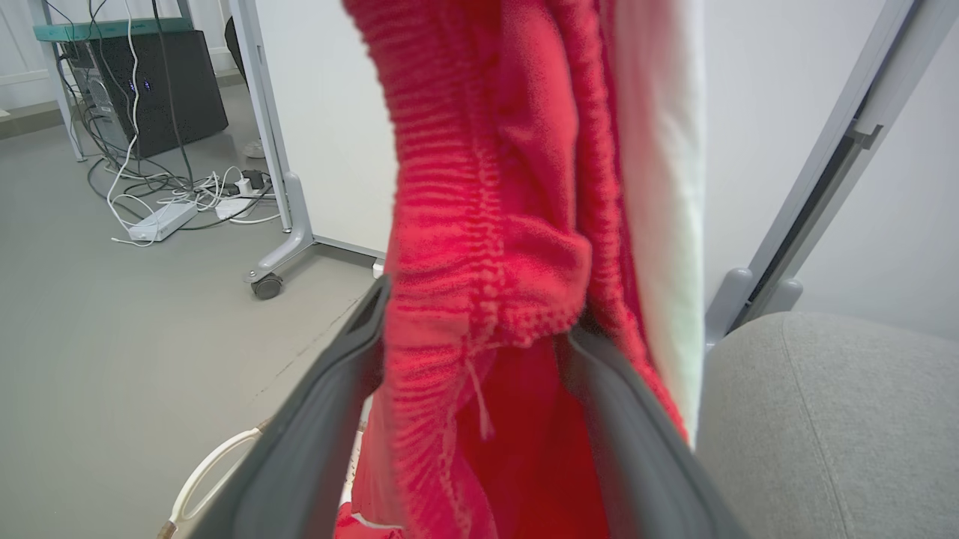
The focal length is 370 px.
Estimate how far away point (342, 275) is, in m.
0.93
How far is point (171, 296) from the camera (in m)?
0.83
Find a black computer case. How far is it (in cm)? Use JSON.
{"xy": [162, 83], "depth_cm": 144.2}
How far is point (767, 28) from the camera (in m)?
0.45
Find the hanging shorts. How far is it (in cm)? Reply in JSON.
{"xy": [479, 150], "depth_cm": 8.2}
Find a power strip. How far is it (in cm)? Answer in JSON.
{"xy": [162, 224], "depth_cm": 103.7}
